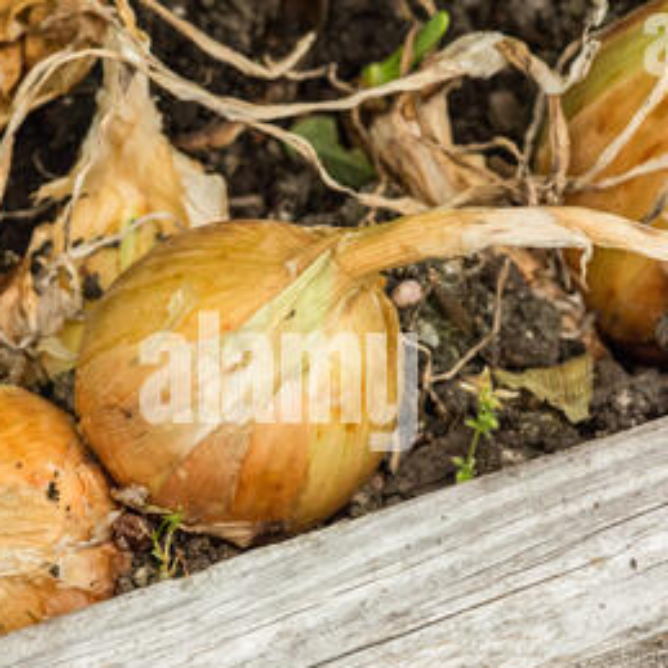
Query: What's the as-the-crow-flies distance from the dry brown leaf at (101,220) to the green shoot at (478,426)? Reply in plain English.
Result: Roughly 0.100 m.
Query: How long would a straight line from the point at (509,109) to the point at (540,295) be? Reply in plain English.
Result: Roughly 0.064 m.
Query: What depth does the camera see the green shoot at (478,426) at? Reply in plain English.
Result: Depth: 0.471 m.
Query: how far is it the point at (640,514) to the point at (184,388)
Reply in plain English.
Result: approx 0.097 m
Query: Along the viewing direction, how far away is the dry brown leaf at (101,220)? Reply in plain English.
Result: 0.491 m or so.
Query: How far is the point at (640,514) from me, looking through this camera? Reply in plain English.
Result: Depth: 0.432 m.
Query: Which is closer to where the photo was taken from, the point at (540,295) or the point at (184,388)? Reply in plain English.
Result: The point at (184,388) is nearer.
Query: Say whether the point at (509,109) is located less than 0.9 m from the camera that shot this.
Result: yes
